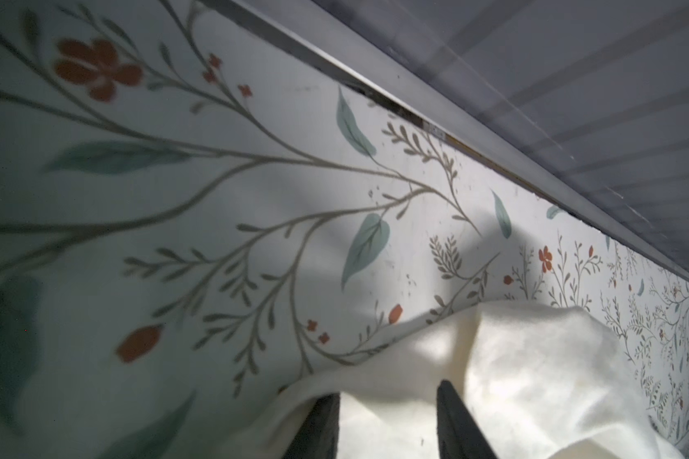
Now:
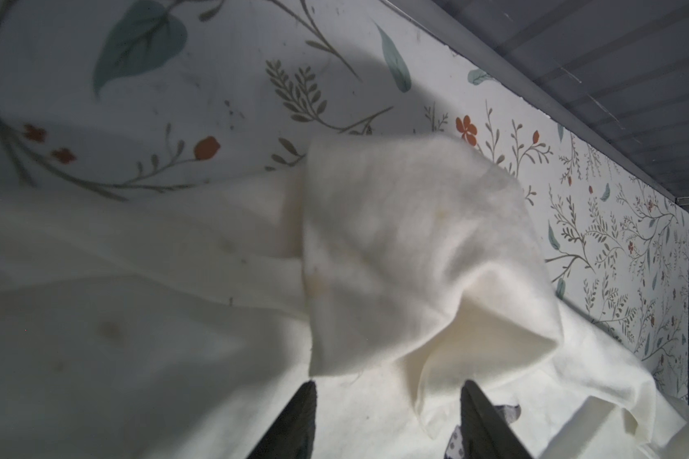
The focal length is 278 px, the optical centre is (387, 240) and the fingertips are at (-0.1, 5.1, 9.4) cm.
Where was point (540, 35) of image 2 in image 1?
[597, 170]
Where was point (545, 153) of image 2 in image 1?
[597, 263]
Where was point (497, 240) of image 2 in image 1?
[621, 405]
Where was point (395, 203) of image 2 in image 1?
[547, 371]
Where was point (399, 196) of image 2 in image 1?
[549, 366]
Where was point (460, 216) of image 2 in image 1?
[595, 385]
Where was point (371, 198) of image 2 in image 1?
[528, 365]
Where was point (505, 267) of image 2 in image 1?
[627, 427]
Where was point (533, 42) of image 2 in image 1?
[589, 173]
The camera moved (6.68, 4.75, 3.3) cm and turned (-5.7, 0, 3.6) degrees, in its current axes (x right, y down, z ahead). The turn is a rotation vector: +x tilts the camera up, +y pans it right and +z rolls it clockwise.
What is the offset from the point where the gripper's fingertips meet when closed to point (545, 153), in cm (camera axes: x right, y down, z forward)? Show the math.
In image 1: (597, 263)
Lens distortion: small, but non-square pixels can throw off triangulation
Depth by eye ≈ 22.0 cm
Right of the camera ≈ 12.6 cm
Down from the camera ≈ -6.5 cm
Offset = (right, down, depth) − fingertips = (12.6, -6.5, 22.0) − (-0.1, 5.1, 9.4) = (12.7, -11.6, 12.6) cm
Between the fingers? no
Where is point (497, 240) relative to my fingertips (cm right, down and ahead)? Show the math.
In image 1: (621, 405)
Lens distortion: small
Corrected for the turn = (621, 405) rotated by (5.7, 0, -3.6) degrees = (618, 356)
Parallax in x = 618 − 497 = 121 px
Pixels from centre = 618 − 387 = 231 px
Depth = (focal length × move right − pixels from centre × move ahead) ÷ parallax = (278 × 6.68 − 231 × 3.3) ÷ 121 = (1857.04 − 762.3) ÷ 121 = 1094.74 ÷ 121 = 9.0 cm
Right of the camera = (x − centre x) × depth ÷ focal length = (497 − 387) × 9.0 ÷ 278 = 3.6 cm
Down from the camera = (y − centre y) × depth ÷ focal length = (240 − 240) × 9.0 ÷ 278 = 0.0 cm
Offset = (right, down, depth) − fingertips = (3.6, 0.0, 9.0) − (-0.1, 5.1, 9.4) = (3.7, -5.1, -0.4) cm
Between the fingers? no
